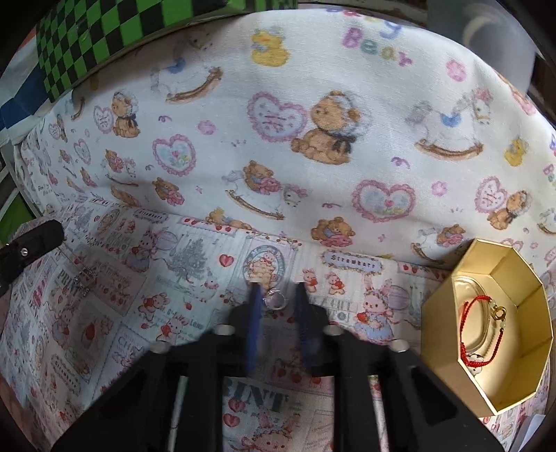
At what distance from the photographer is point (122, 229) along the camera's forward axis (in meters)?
0.16

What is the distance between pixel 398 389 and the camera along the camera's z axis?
0.146ft

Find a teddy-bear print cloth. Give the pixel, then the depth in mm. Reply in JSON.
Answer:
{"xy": [313, 139], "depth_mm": 91}

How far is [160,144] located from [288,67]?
0.09 meters

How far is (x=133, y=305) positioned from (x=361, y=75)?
181 millimetres

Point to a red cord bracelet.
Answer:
(481, 334)

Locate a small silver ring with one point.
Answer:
(275, 299)

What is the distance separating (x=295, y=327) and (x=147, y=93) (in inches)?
6.29

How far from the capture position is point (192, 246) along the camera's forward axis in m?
0.15

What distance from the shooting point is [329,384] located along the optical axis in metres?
0.09

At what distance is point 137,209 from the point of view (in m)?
0.17

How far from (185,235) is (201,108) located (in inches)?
3.82

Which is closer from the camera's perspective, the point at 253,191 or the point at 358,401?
the point at 358,401

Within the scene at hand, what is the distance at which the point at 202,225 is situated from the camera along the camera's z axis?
160mm

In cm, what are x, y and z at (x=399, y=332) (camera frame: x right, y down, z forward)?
(7.5, 6.1, 10.7)

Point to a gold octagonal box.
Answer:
[521,376]

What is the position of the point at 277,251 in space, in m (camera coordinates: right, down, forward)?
(0.000, 0.011, 0.145)

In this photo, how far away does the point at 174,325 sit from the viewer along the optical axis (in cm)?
11.1

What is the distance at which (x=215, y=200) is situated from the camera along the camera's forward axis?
0.477 feet

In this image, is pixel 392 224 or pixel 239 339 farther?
pixel 392 224

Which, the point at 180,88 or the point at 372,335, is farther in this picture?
the point at 372,335
